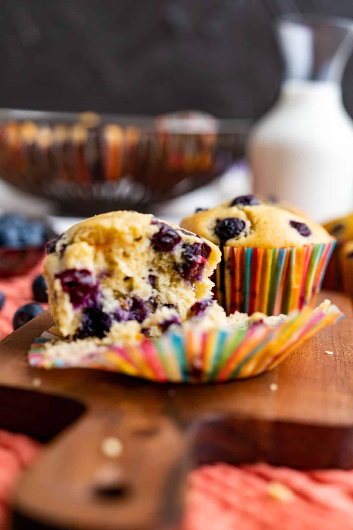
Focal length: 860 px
(1) I want the one farther from the camera, the unfolded paper liner at column 196, row 351 or the halved blueberry muffin at column 125, row 273.
Solution: The halved blueberry muffin is the farther one.
(2) How far away from the viewer does the muffin top at column 254, row 225 sit?
Solution: 39.6 cm.
(3) Quick one: depth of point column 30, row 443?
Solution: 29.4 cm.
(4) camera to point column 234, row 228 distance pls
Solution: Maybe 38.9 cm.
(5) If you measured straight from the unfolded paper liner at column 196, row 351 to the muffin top at column 254, row 225 with a ruler, what would you get?
Solution: Estimated: 12.3 cm.
(6) What's the range from the camera to point column 110, row 334?
Solution: Somewhere near 32.9 cm.
(7) i need the depth for point column 75, row 329
Solution: Maybe 32.9 cm.
